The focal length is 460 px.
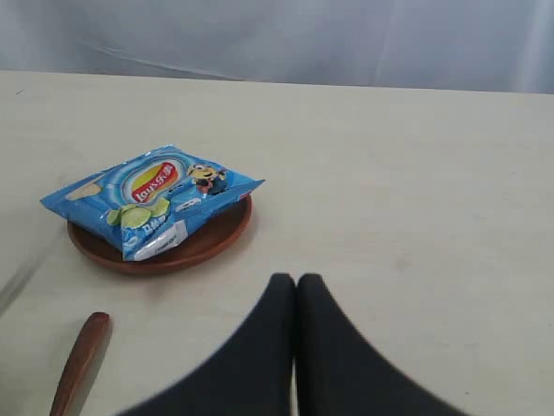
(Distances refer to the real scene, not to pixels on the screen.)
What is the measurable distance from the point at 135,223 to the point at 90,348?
90 millimetres

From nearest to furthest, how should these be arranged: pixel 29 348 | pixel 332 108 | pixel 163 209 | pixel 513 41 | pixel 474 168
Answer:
1. pixel 29 348
2. pixel 163 209
3. pixel 474 168
4. pixel 332 108
5. pixel 513 41

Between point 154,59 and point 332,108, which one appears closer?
point 332,108

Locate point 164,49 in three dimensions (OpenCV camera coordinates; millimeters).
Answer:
(-233, -330, 952)

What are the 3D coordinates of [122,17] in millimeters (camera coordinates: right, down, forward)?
(-305, -378, 909)

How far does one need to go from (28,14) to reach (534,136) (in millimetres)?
910

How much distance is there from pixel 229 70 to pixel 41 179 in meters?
0.591

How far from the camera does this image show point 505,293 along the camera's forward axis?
1.183ft

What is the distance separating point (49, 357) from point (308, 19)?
31.31 inches

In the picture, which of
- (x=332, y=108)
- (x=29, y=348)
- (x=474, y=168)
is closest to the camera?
(x=29, y=348)

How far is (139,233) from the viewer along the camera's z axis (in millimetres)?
342

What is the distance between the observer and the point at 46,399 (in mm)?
280

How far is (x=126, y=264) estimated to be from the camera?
348 mm

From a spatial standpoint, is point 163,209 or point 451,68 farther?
point 451,68

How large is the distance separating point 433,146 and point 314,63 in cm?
49.0

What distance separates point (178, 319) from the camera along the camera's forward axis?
0.328 metres

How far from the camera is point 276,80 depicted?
994 millimetres

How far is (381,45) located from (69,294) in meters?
0.797

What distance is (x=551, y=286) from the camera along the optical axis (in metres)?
0.368

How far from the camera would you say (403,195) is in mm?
464

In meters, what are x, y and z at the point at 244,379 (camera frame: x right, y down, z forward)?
(-0.005, 0.025, 0.070)

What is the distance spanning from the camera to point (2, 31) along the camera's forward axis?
2.976 feet

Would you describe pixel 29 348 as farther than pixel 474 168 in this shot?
No
